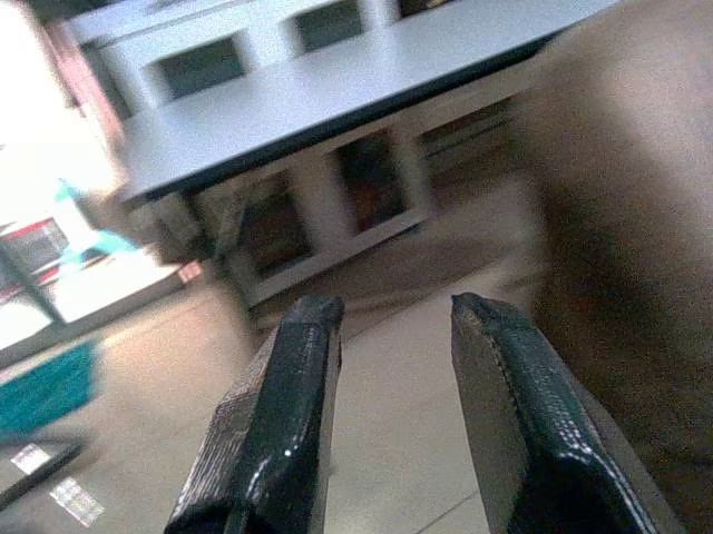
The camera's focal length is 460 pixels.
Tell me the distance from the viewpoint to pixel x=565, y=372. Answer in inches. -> 2.7
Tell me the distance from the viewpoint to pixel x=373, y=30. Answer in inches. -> 46.9
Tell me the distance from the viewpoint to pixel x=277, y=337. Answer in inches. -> 3.0
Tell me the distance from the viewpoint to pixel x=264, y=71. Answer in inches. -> 41.0
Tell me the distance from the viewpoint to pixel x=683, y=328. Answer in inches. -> 14.8
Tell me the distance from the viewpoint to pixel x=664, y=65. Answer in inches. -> 22.6
